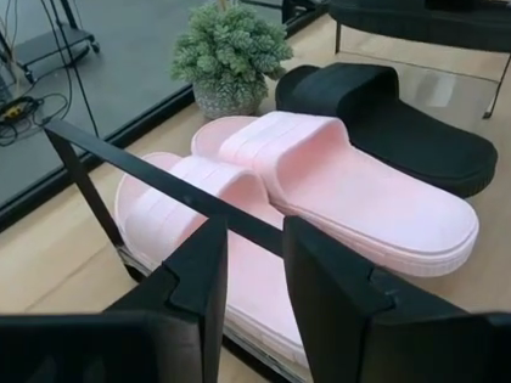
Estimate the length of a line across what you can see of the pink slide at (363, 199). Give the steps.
Real size ≈ 23.5 cm
Edges: (235, 117), (461, 263)
Apparent size = √((461 - 235)² + (263 - 117)²) = 269 px
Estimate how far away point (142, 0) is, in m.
3.65
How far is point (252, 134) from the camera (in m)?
0.35
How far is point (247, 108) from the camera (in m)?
0.50
